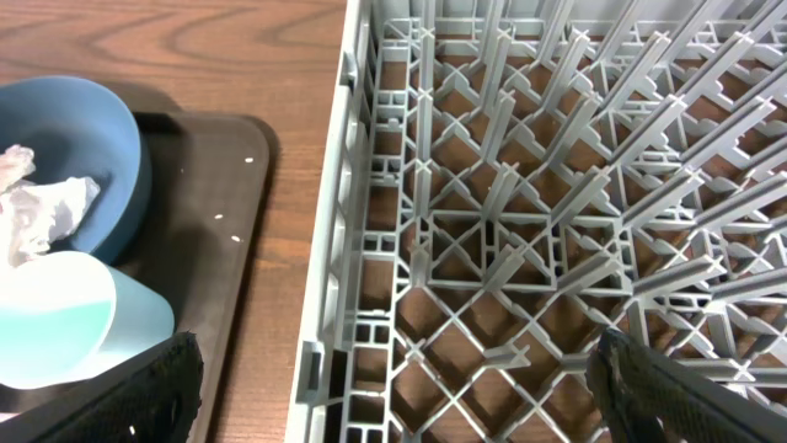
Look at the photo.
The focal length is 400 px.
<question>The white tissue near (42, 208) is on the left or the right of the end effector? Tell me briefly.</question>
<answer>I'm going with left.</answer>
<question>How far does the arm still need to advance before the fingertips are even with the white tissue near (42, 208)? Tell me briefly.</question>
<answer>199mm ahead.</answer>
